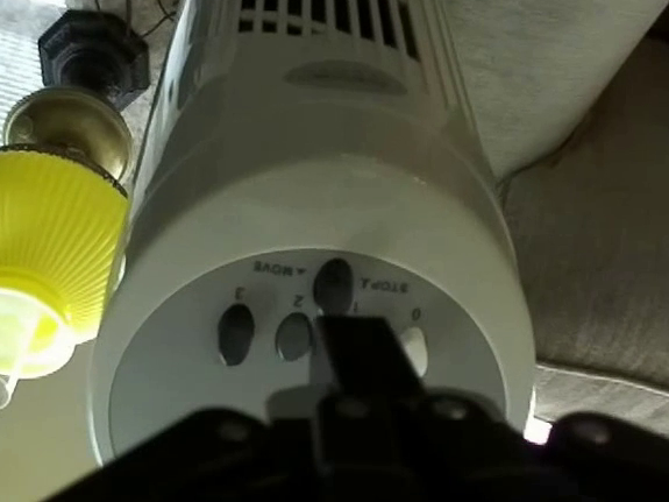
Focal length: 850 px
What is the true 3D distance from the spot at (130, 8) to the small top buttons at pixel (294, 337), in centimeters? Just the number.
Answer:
79.0
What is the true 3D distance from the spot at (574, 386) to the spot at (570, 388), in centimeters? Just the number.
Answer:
0.5
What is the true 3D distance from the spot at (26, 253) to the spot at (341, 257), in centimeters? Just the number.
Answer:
47.8
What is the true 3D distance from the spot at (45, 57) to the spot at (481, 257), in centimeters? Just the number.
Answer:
83.8
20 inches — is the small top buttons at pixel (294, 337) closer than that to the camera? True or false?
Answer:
True.
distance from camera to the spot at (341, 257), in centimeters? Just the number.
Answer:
25.5
